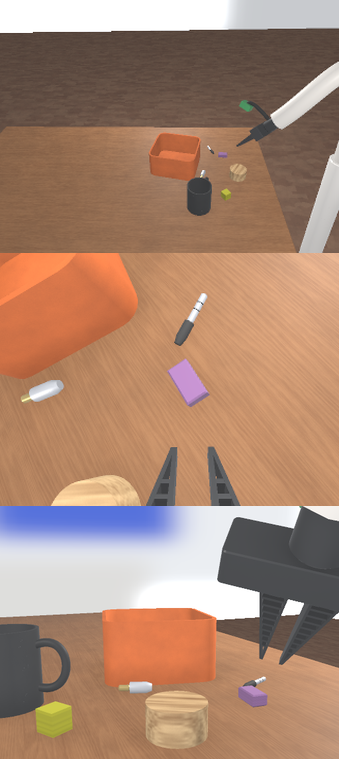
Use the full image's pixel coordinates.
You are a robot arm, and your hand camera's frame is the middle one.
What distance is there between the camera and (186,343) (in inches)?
8.98

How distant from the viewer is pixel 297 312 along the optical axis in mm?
202

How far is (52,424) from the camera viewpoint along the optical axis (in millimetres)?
254

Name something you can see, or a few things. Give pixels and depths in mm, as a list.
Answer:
- block (188, 383): 204 mm
- plug (190, 322): 221 mm

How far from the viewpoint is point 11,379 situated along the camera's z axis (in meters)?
0.284

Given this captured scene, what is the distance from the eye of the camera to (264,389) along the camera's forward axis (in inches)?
7.76

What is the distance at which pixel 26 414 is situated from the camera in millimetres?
267

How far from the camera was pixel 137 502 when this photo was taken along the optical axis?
0.677 ft

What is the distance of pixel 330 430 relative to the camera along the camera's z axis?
0.578ft
